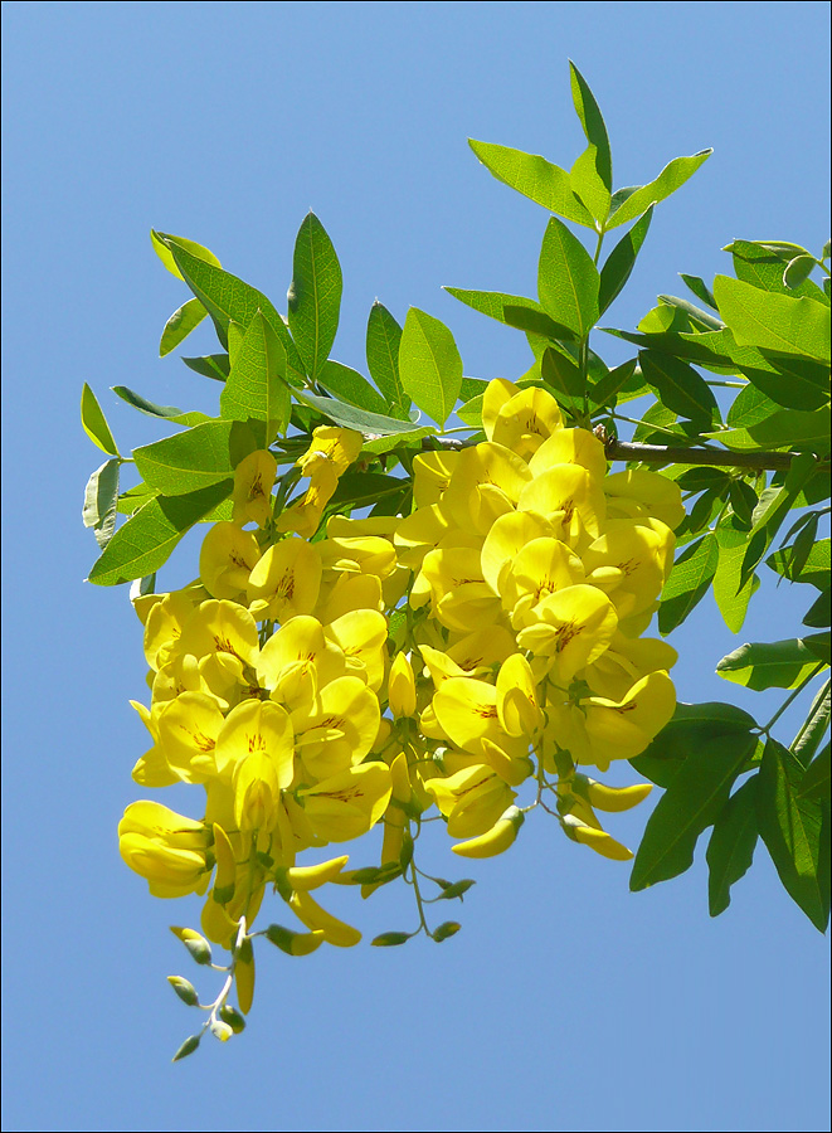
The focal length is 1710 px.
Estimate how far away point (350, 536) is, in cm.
43.3
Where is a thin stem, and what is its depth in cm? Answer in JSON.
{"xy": [699, 456], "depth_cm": 44.7}
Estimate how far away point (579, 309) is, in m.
0.460
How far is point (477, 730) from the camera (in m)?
0.378
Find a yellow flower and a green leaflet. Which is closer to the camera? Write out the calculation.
Yellow flower: pixel (165, 849), depth ≈ 37.6 cm
Green leaflet: pixel (794, 832), depth ≈ 43.9 cm
Comparison: 37.6 < 43.9
Closer: yellow flower
